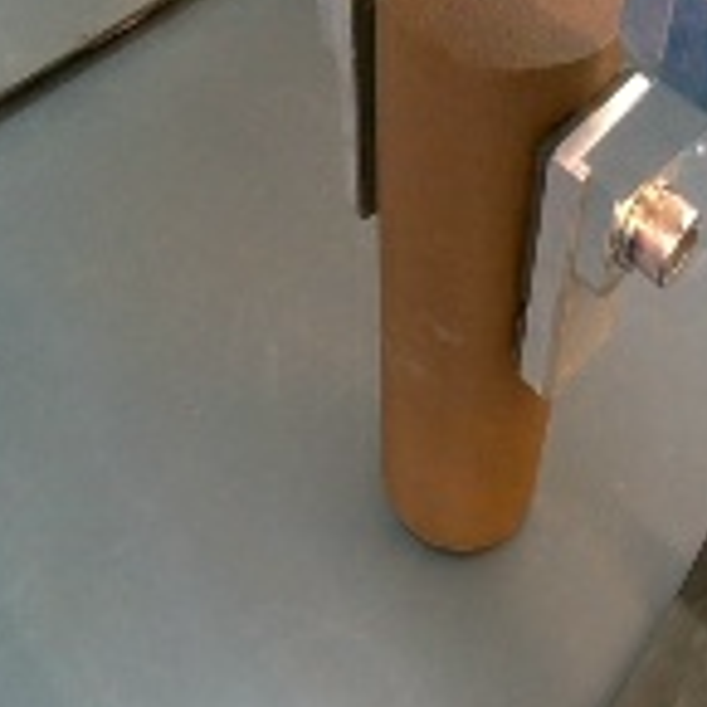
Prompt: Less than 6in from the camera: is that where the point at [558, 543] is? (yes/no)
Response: no

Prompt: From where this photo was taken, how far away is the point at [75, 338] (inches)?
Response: 9.0in

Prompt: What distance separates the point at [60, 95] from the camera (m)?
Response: 0.290m

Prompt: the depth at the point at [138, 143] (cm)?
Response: 27.4cm

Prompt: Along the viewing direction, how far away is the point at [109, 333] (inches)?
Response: 9.1in

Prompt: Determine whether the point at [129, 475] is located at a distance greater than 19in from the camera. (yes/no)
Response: no

